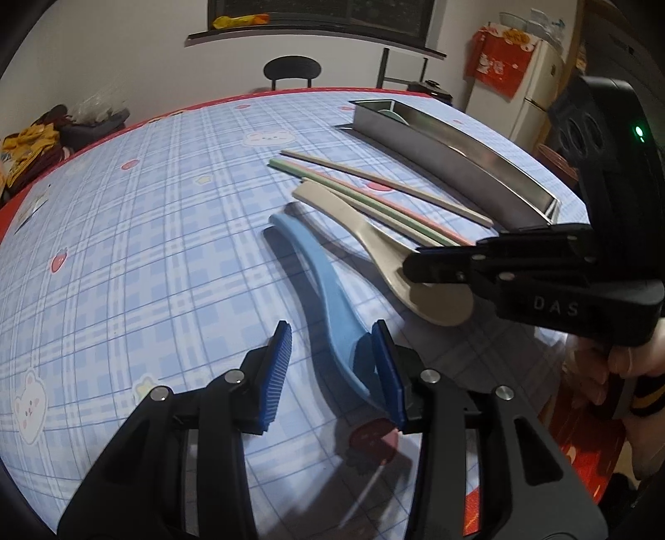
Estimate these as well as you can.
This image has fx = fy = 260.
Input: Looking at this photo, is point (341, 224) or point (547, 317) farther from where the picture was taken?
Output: point (341, 224)
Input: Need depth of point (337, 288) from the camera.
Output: roughly 13.7 centimeters
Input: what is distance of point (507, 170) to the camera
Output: roughly 24.6 centimeters
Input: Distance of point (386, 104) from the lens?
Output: roughly 32.1 centimeters
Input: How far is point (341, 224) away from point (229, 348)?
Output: roughly 9.9 centimeters
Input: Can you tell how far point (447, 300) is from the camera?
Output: roughly 14.5 centimeters
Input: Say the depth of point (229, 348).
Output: roughly 12.1 centimeters
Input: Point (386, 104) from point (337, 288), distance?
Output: roughly 32.3 centimeters
